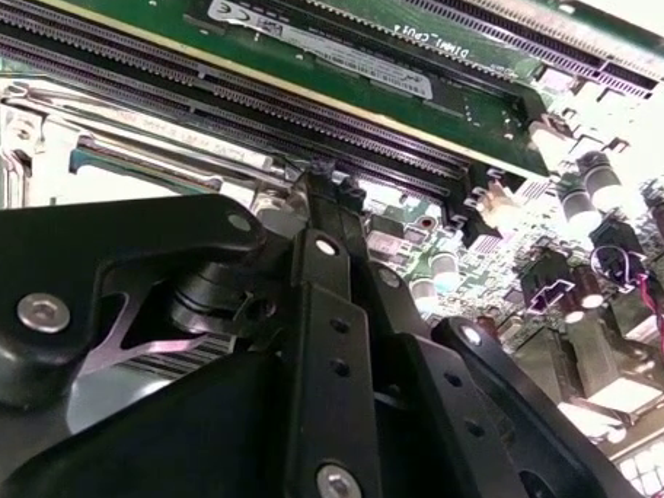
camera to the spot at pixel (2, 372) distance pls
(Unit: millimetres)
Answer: ~64 mm
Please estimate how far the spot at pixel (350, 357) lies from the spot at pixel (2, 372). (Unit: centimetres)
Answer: ~4.6 cm
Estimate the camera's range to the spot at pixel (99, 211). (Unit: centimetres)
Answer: ~9.1 cm
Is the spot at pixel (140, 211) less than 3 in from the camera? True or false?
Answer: false
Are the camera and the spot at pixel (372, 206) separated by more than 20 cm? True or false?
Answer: false
